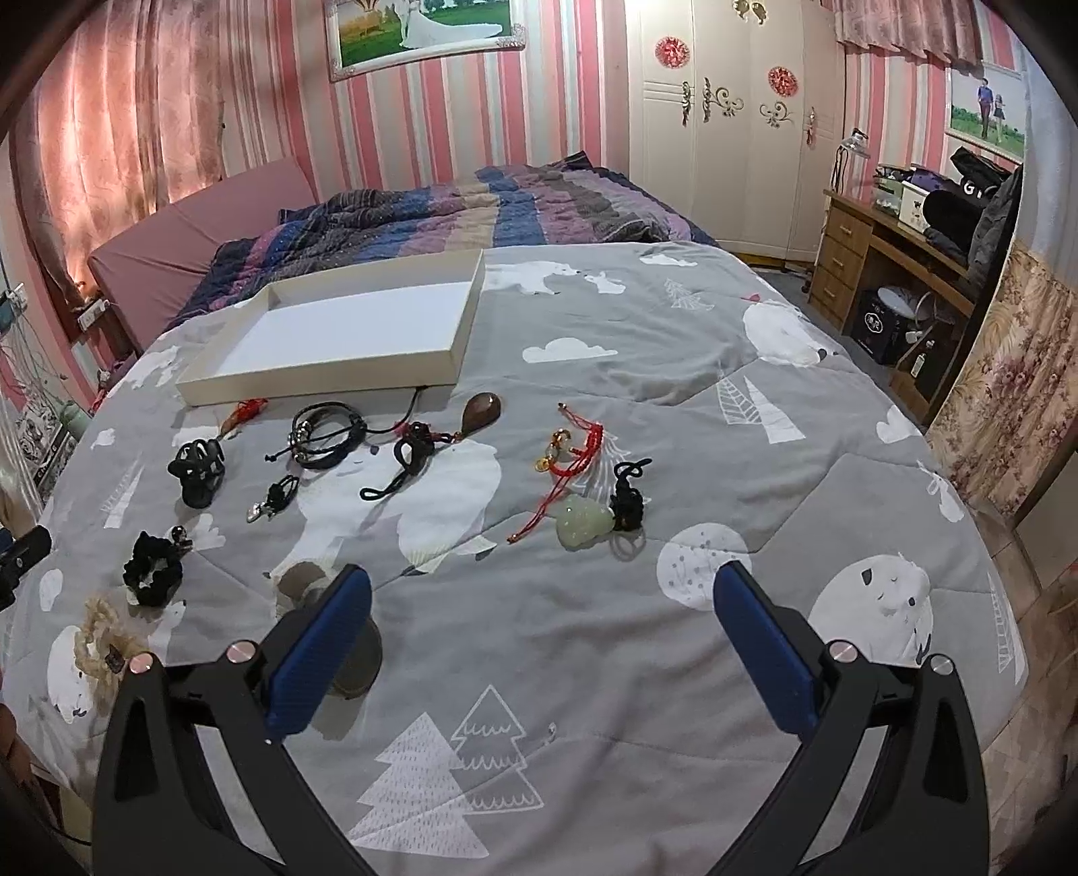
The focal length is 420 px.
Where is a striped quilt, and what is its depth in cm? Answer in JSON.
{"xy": [486, 209], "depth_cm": 151.4}
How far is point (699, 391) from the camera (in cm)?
31.8
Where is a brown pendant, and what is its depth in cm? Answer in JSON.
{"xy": [482, 412], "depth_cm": 29.7}
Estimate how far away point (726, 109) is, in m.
1.69
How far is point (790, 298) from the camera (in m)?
2.10
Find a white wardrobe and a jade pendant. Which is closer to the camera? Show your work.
White wardrobe: at (735, 115), depth ≈ 170.9 cm
Jade pendant: at (583, 519), depth ≈ 23.6 cm
Depths: 23.6 < 170.9
Answer: jade pendant
